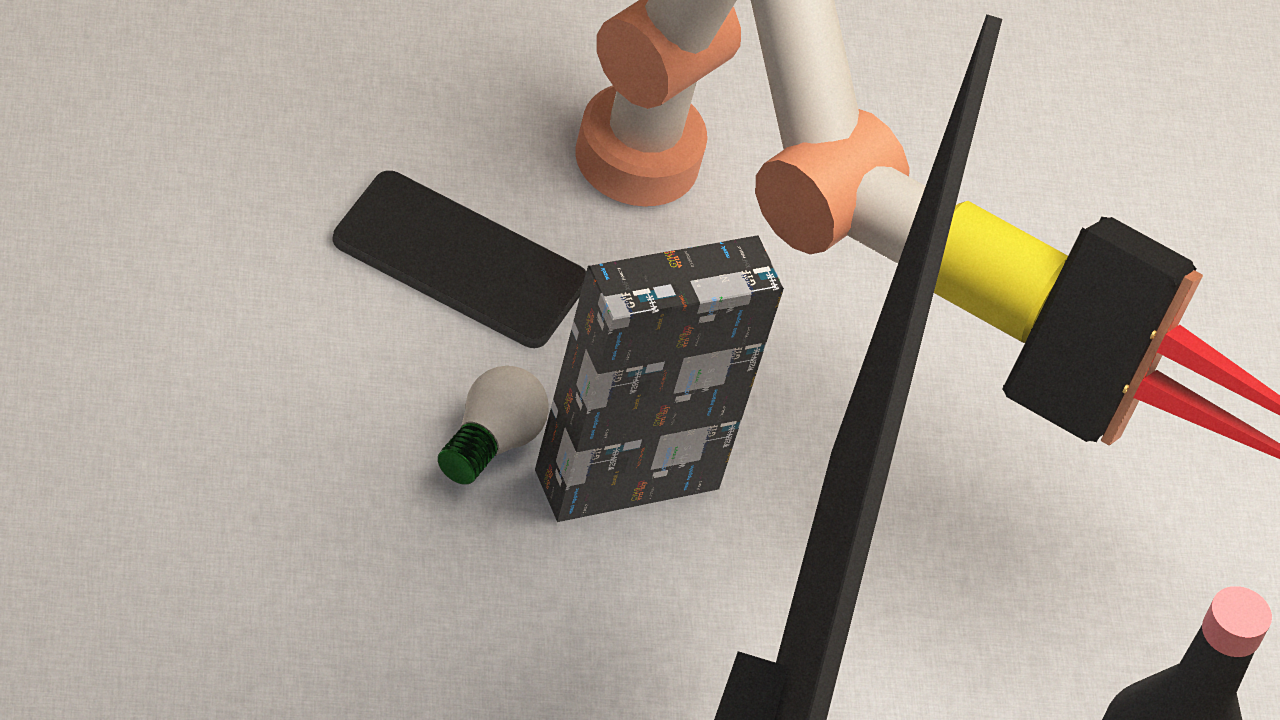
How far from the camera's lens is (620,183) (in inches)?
95.31

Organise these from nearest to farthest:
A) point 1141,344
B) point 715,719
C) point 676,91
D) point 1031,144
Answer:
point 715,719
point 1141,344
point 676,91
point 1031,144

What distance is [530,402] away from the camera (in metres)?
2.27

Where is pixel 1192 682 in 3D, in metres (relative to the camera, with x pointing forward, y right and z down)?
(1.971, 0.271, 0.158)

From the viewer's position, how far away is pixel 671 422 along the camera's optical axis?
88.12 inches

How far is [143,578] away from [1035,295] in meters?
0.51

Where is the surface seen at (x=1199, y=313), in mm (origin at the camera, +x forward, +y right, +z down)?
(2465, 344, -29)

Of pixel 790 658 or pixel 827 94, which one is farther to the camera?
pixel 827 94

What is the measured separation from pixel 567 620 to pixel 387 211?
11.78 inches

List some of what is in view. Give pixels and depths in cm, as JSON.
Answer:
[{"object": "phone", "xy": [460, 258], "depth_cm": 237.7}]

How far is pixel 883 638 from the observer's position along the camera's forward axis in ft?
7.45

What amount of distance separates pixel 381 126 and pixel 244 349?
7.79 inches

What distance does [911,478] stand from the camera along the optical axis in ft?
7.69

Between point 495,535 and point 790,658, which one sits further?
point 495,535

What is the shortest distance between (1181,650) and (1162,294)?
25.9 centimetres

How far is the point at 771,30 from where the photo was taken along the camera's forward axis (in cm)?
221.5

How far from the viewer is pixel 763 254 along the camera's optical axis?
2.18 metres

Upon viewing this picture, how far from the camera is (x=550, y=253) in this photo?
7.848ft
